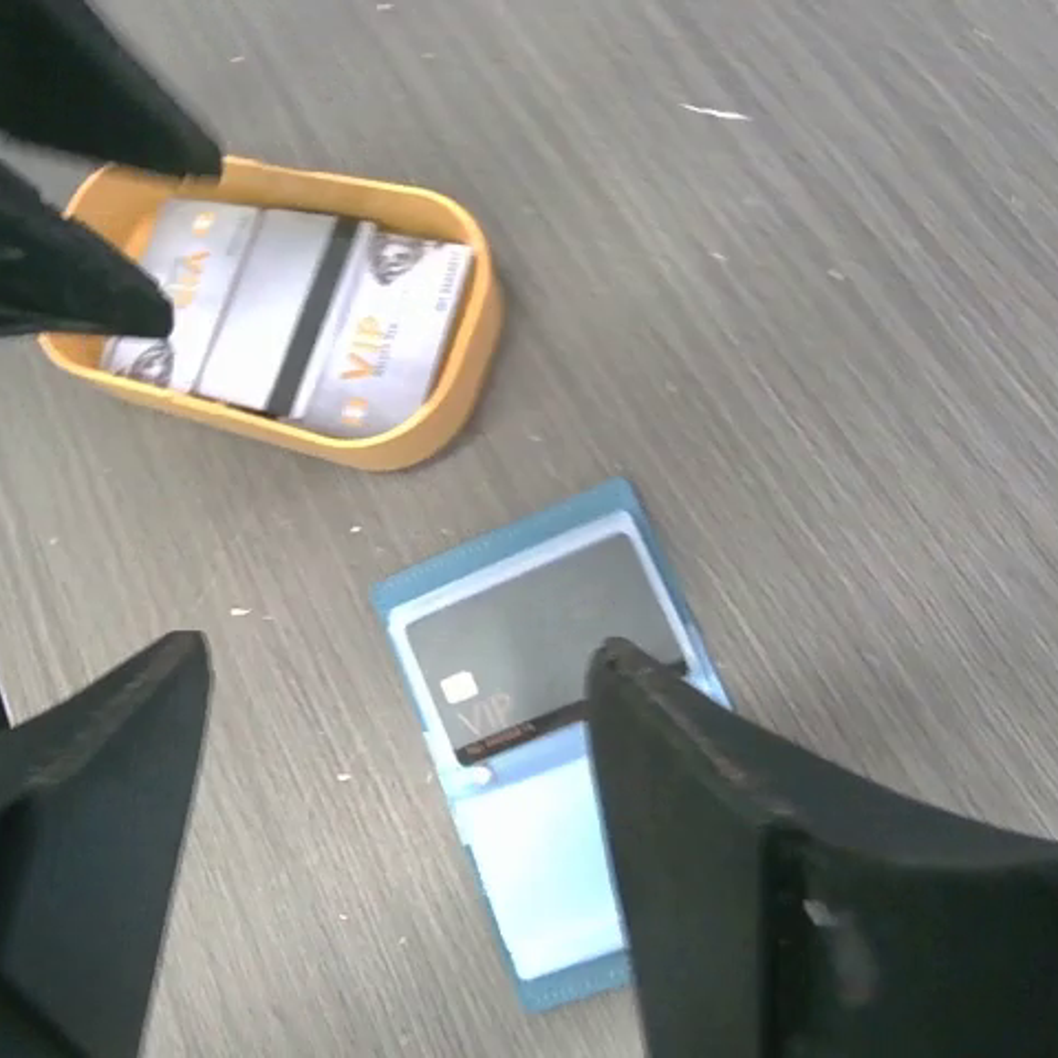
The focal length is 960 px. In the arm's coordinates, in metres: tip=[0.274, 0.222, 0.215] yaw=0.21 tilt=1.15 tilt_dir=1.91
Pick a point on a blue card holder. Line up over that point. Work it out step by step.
Blue card holder: pixel (521, 794)
Going straight down, the gripper lands at: (550, 732)
Offset right in the picture ≈ -0.011 m
Offset up in the picture ≈ -0.021 m
Picture right, in the arm's axes = (cos(yaw), sin(yaw)) = (cos(0.21), sin(0.21)) = (0.978, 0.208)
Picture up, in the arm's axes = (-sin(yaw), cos(yaw)) = (-0.208, 0.978)
Move = offset right × picture right + offset up × picture up = -0.011 × (0.978, 0.208) + (-0.021) × (-0.208, 0.978) = (-0.006, -0.023) m
New position = tip + move = (0.274, 0.222) + (-0.006, -0.023) = (0.268, 0.199) m
Distance to move = √((-0.006)² + (-0.023)²) = 0.024 m
Lined up before the move (within 0.02 m)? 0.024 ≥ 0.02, so no
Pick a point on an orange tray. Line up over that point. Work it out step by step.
Orange tray: pixel (120, 199)
Going straight down, the gripper lands at: (550, 732)
Offset right in the picture ≈ -0.173 m
Offset up in the picture ≈ 0.227 m
Picture right, in the arm's axes = (cos(yaw), sin(yaw)) = (cos(0.21), sin(0.21)) = (0.978, 0.208)
Picture up, in the arm's axes = (-sin(yaw), cos(yaw)) = (-0.208, 0.978)
Move = offset right × picture right + offset up × picture up = -0.173 × (0.978, 0.208) + 0.227 × (-0.208, 0.978) = (-0.216, 0.186) m
New position = tip + move = (0.274, 0.222) + (-0.216, 0.186) = (0.058, 0.408) m
Distance to move = √((-0.216)² + 0.186²) = 0.285 m
Lined up before the move (within 0.02 m)? 0.285 ≥ 0.02, so no
